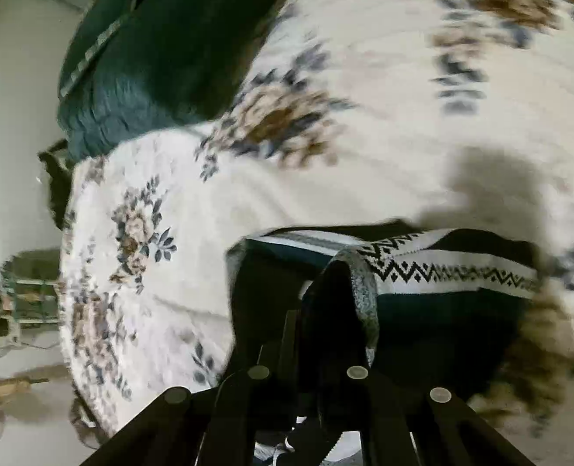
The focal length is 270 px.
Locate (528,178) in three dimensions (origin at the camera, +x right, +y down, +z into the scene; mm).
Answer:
(170, -43, 129)

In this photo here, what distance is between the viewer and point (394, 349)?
0.356ft

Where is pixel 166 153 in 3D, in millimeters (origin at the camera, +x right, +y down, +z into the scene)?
(-182, -120, 359)

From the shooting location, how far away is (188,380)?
0.29 m

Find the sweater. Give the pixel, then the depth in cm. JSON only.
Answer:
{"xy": [439, 277], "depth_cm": 10.5}

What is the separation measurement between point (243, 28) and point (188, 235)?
10.06 inches

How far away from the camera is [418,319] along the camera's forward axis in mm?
105

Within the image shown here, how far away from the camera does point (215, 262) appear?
28.1 centimetres

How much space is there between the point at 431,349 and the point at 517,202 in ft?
0.40

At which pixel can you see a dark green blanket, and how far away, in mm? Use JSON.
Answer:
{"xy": [164, 41], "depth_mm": 219}

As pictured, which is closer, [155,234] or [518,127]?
[518,127]

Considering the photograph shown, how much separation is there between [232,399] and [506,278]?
0.442 feet

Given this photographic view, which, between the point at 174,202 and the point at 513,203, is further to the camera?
the point at 174,202

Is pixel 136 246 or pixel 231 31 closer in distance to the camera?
pixel 231 31

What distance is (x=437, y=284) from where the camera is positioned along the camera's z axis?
105 millimetres

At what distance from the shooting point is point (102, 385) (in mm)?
390

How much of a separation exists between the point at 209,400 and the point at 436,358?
0.11 metres

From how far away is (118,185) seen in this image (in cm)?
41.2

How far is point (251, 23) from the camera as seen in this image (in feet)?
0.78
